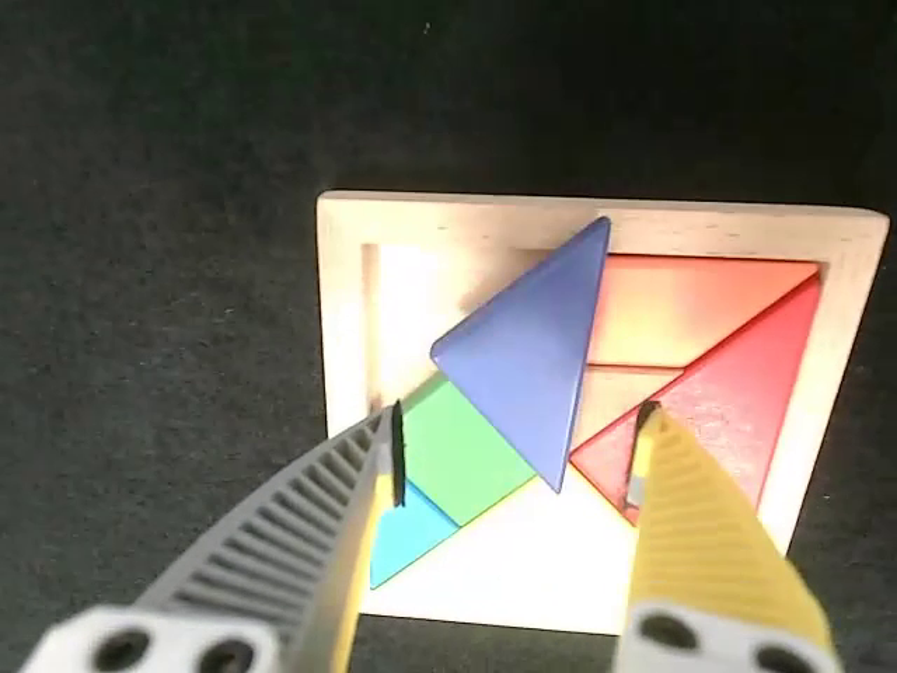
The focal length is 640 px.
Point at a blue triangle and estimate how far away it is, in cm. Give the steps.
Pixel: (515, 356)
Edge pixels: (450, 329), (587, 355)
Size in pixels = sqrt((587 - 450)^2 + (355 - 329)^2) = 139 px
Physical size ≈ 2.9 cm
Depth = focal length * physical size / size in pixels = 640 * 2.9 / 139 = 13.4 cm
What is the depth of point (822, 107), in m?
0.13
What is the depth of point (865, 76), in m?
0.12
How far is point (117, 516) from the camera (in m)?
0.19
